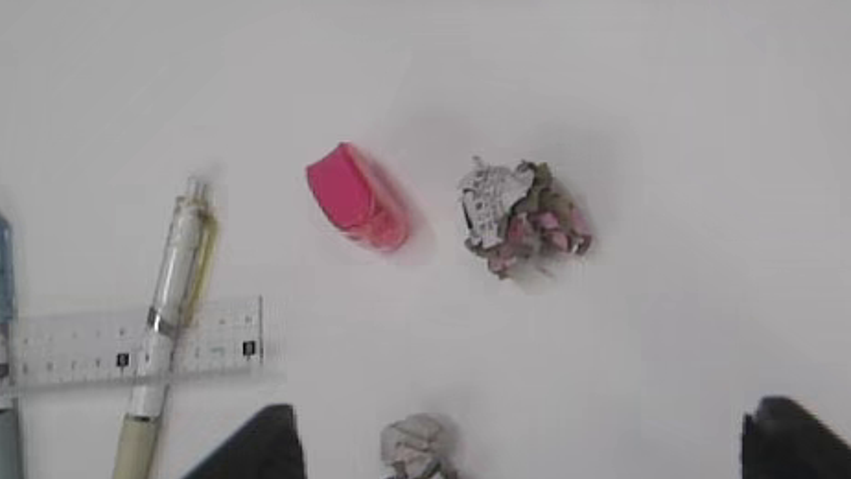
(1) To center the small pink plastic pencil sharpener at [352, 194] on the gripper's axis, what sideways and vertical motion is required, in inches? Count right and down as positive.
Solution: (-2.1, 1.6)
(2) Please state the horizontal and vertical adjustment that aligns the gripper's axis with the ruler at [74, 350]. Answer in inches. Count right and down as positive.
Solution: (-6.4, 4.2)
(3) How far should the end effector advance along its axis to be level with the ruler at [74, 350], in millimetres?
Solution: 198
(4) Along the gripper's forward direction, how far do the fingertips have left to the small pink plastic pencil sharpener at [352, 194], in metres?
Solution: 0.186
